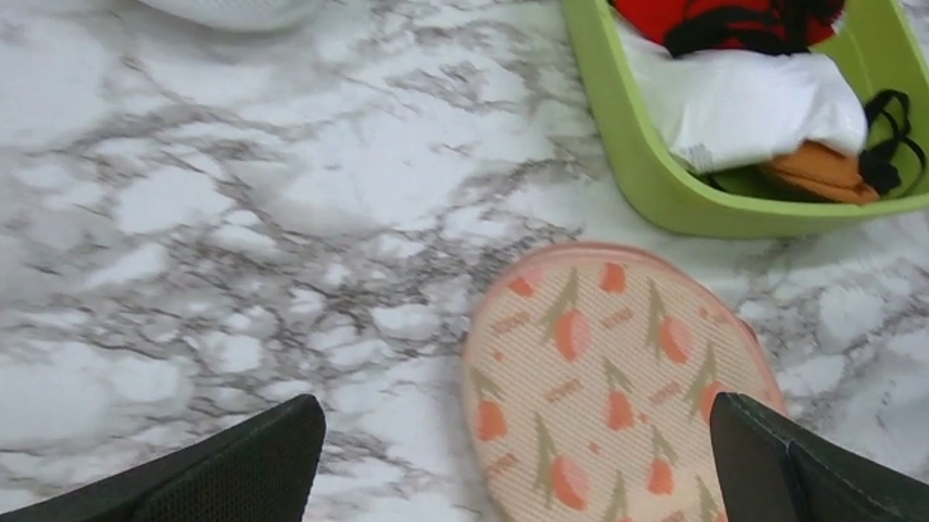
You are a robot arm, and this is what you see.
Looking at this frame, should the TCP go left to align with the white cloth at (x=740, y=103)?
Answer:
no
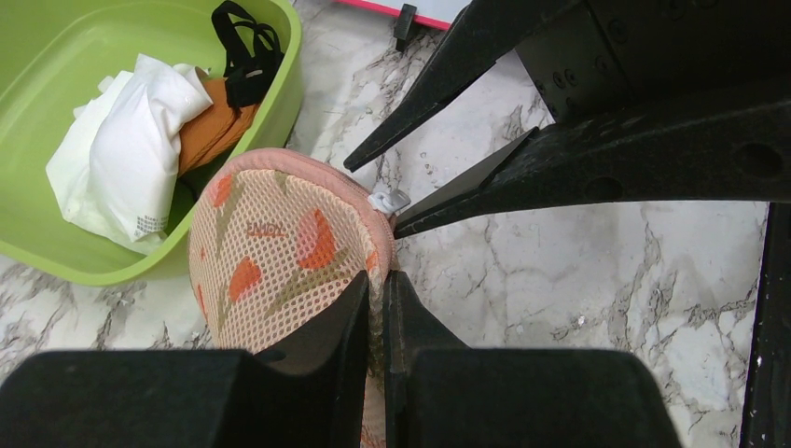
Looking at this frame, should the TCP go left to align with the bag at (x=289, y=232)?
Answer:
yes
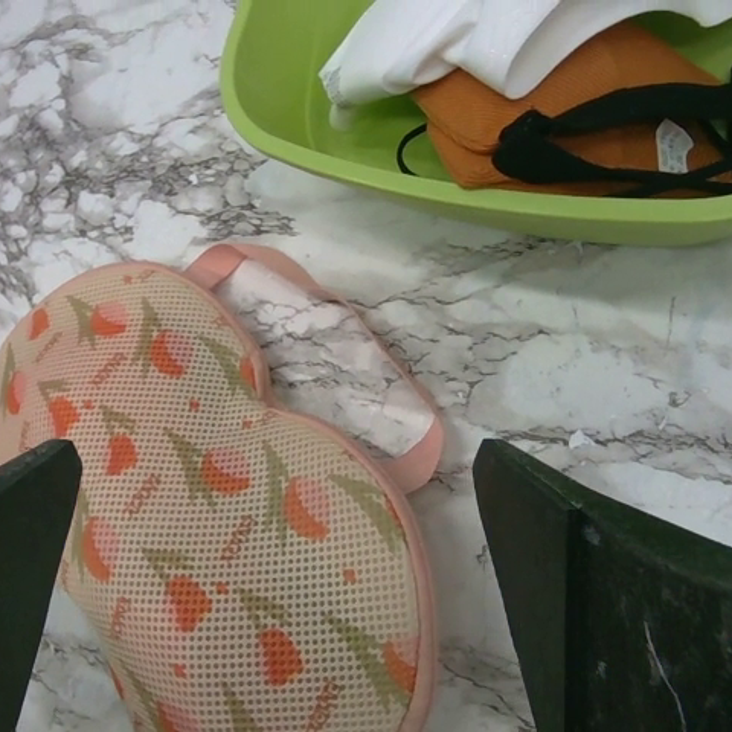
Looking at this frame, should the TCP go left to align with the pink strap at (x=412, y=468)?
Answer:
no
